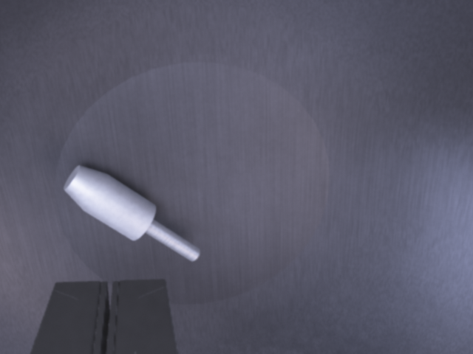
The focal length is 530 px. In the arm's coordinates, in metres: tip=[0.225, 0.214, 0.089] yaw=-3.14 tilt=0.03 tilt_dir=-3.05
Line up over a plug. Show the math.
Plug: at (122, 209)
Going straight down, the gripper lands at: (116, 222)
Gap right in the picture ≈ 0.002 m
Gap up in the picture ≈ 0.010 m
Picture right, in the arm's axes = (cos(yaw), sin(yaw)) = (cos(-3.14), sin(-3.14)) = (-1.000, -0.002)
Picture up, in the arm's axes = (-sin(yaw), cos(yaw)) = (0.002, -1.000)
Move = gap right × picture right + gap up × picture up = 0.002 × (-1.000, -0.002) + 0.010 × (0.002, -1.000) = (-0.002, -0.010) m
New position = tip + move = (0.225, 0.214) + (-0.002, -0.010) = (0.223, 0.204) m
Length of the move = √((-0.002)² + (-0.010)²) = 0.010 m
Lined up already (within 0.02 m)? 0.010 < 0.02, so yes
